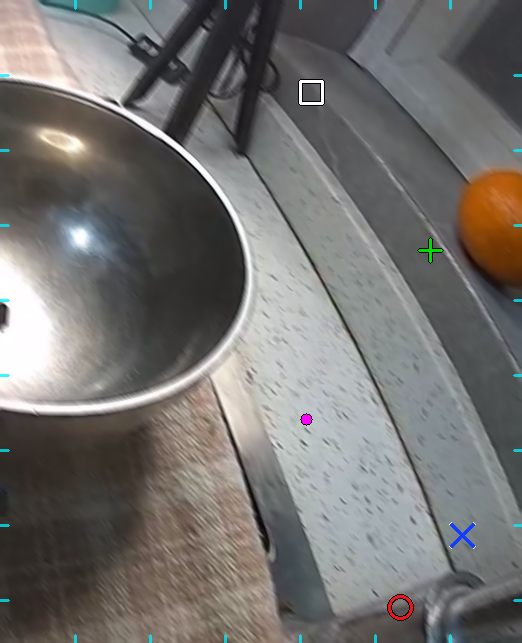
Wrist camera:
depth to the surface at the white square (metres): 0.391
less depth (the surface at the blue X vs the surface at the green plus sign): surface at the blue X
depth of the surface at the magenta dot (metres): 0.289
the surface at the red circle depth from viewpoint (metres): 0.143
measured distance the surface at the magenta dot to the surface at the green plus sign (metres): 0.126
